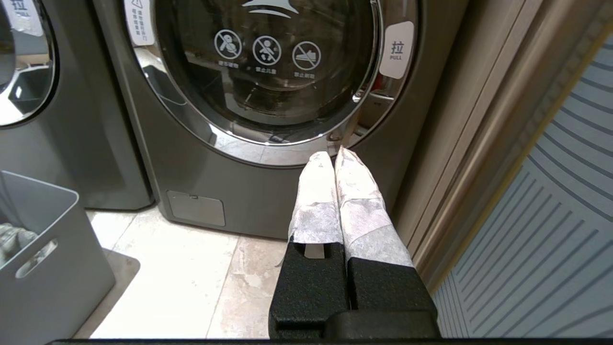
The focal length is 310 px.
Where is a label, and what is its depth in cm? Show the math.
Position in the image: (399, 31)
Edges: (384, 47), (411, 51)
Size in the image = sqrt((411 - 384)**2 + (51 - 47)**2) = 27 px
True size ~ 5.2 cm
Distance = focal length * true size / size in the image = 310 * 5.2 / 27 = 59.7 cm
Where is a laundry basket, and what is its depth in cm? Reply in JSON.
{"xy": [50, 298], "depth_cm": 58.4}
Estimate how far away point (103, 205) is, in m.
0.93
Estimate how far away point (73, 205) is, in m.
0.59
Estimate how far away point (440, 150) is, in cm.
70.1
